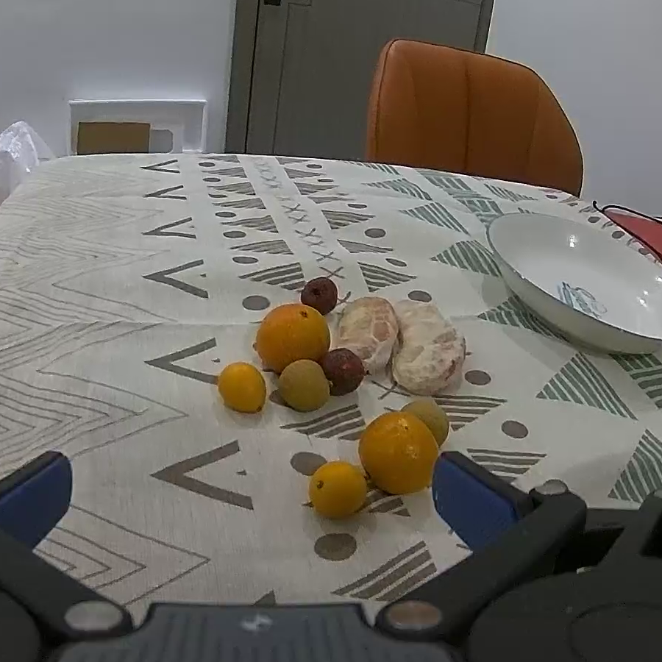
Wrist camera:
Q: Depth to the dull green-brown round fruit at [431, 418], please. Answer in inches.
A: It's about 10.3 in away.
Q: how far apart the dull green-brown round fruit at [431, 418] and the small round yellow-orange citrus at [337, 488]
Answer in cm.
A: Just about 6.9 cm.
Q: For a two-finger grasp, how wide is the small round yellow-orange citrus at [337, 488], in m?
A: That'd be about 0.026 m.
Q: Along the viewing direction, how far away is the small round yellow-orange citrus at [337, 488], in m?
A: Close to 0.225 m.
